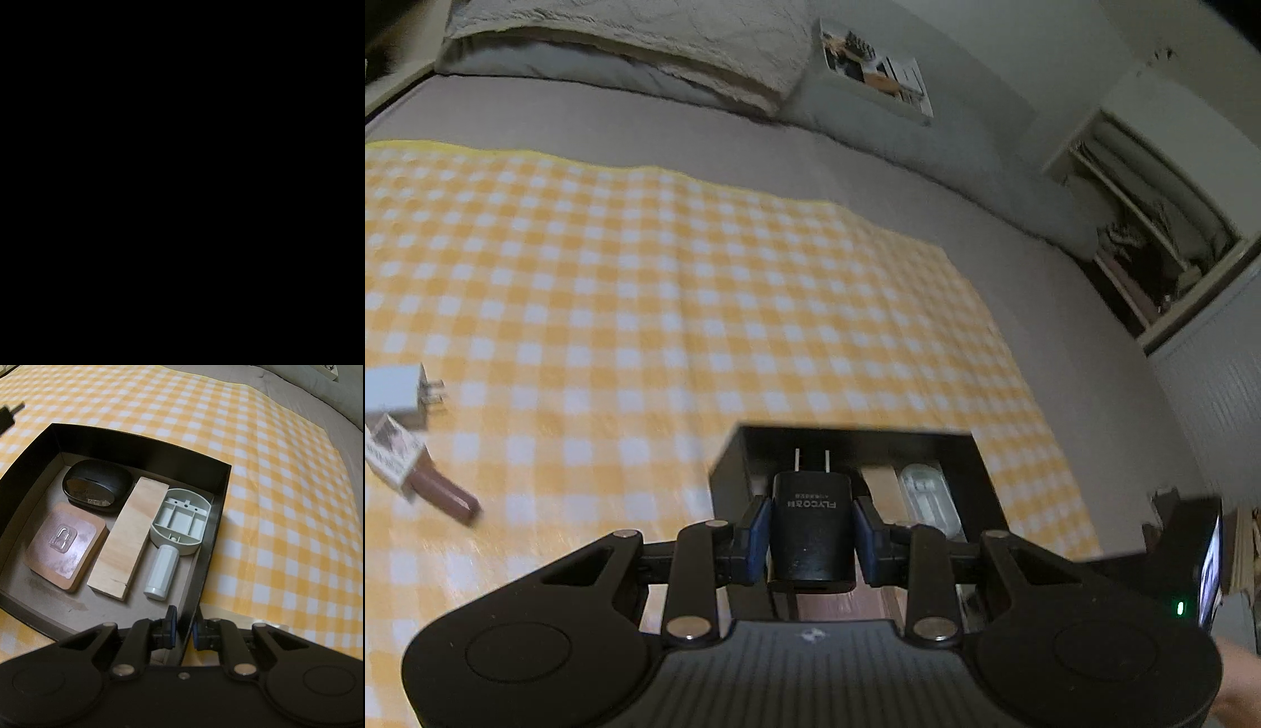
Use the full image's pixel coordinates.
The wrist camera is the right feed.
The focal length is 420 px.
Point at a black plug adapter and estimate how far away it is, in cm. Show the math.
Location: (811, 525)
Opposite edges: (811, 470), (811, 593)
Size in pixels = 593 - 470 = 123 px
Physical size ~ 4.3 cm
Distance = focal length * physical size / size in pixels = 420 * 4.3 / 123 = 14.7 cm
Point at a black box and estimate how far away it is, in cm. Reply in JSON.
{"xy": [729, 459], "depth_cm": 23.9}
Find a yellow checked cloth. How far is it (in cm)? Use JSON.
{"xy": [645, 280], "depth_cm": 34.7}
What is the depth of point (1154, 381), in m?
1.003
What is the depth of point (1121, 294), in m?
1.162
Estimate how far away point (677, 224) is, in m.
0.408
